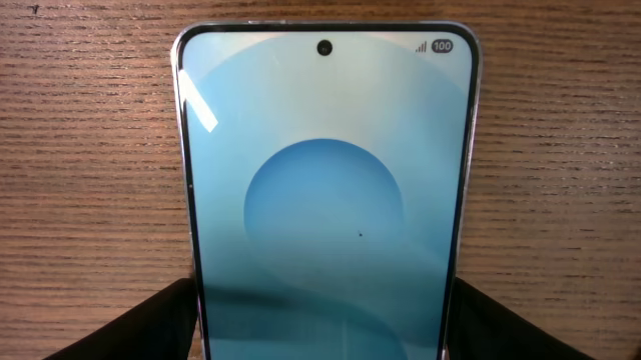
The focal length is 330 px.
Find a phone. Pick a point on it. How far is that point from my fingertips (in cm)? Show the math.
Where the fingertips would meet: at (317, 295), depth ≈ 9.5 cm
Phone: at (326, 108), depth ≈ 7.6 cm
Ahead = object depth - fingertip depth = 7.6 - 9.5 = -1.9 cm
Right of the fingertips ≈ 0.2 cm
Down from the fingertips ≈ -5.1 cm
Straight-line distance = √(ahead² + right² + down²) = √((-1.9)² + 0.2² + (-5.1)²) = 5.4 cm
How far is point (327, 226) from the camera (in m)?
0.083
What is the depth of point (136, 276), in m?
0.100
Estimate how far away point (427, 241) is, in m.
0.084
